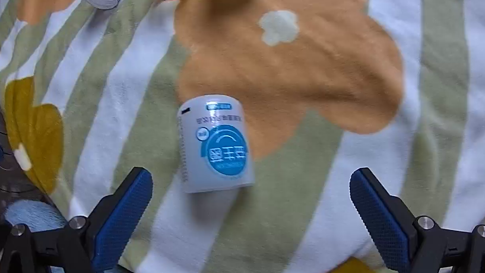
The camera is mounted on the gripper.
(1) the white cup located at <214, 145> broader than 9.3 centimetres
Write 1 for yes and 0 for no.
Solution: 0
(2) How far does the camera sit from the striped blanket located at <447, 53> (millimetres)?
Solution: 205 millimetres
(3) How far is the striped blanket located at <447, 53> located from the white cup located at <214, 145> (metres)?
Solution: 0.266 metres
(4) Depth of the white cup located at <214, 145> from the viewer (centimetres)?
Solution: 18.1 centimetres
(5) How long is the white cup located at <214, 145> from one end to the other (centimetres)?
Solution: 7.6 centimetres
